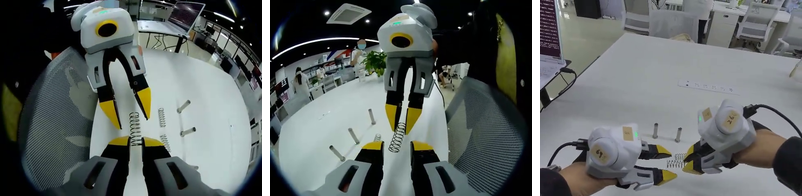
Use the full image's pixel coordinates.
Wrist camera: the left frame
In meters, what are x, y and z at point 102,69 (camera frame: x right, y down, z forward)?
(-0.047, -0.046, 0.118)

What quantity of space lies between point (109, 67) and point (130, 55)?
0.809 ft

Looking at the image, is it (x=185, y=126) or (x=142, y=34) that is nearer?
(x=185, y=126)

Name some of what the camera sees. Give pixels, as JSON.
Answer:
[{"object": "spring", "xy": [135, 127]}]

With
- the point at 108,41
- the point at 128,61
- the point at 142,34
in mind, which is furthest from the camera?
the point at 142,34

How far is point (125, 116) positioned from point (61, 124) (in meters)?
0.17

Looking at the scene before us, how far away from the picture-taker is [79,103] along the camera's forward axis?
21.3 centimetres

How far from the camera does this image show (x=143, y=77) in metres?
0.13

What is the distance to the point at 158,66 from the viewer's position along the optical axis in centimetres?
35.1

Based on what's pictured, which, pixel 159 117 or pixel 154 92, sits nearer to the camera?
pixel 159 117

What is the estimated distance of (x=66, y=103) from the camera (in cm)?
16.7

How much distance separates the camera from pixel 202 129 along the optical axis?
207mm

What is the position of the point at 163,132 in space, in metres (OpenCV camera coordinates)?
(0.078, 0.088, 0.209)

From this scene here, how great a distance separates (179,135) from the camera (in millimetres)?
204

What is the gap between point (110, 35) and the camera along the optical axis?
85 millimetres

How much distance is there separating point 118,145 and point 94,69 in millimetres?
111

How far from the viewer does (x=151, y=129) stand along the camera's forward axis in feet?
0.70

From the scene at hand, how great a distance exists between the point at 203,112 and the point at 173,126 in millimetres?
150
